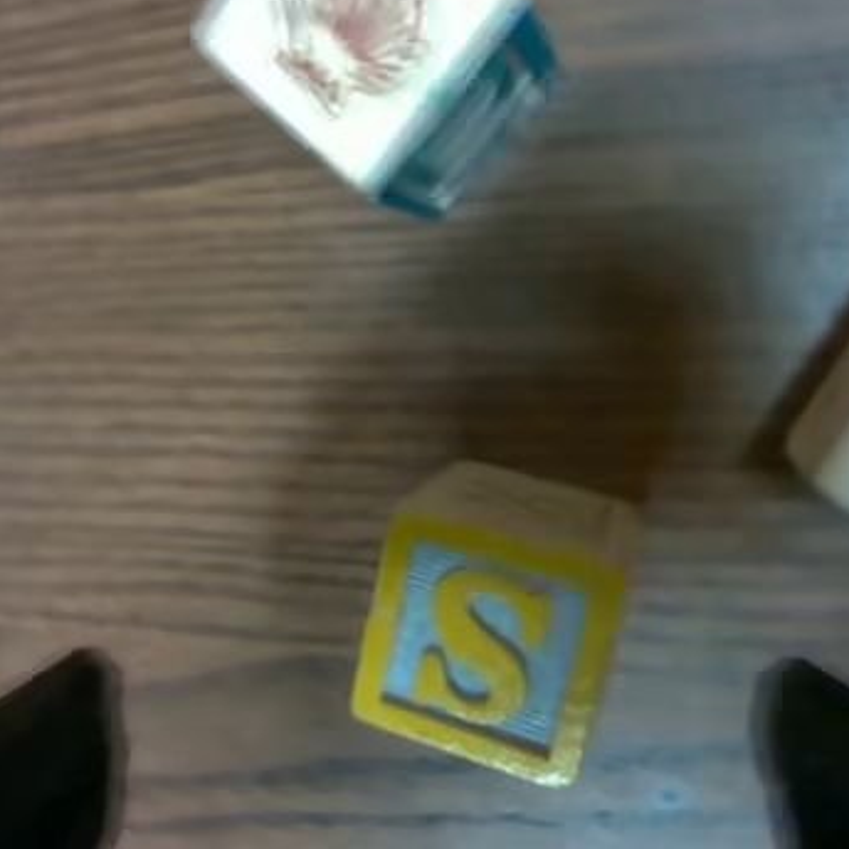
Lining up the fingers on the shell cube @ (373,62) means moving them 1 cm to the left and 7 cm up.
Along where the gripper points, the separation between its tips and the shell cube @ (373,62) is 3 cm.
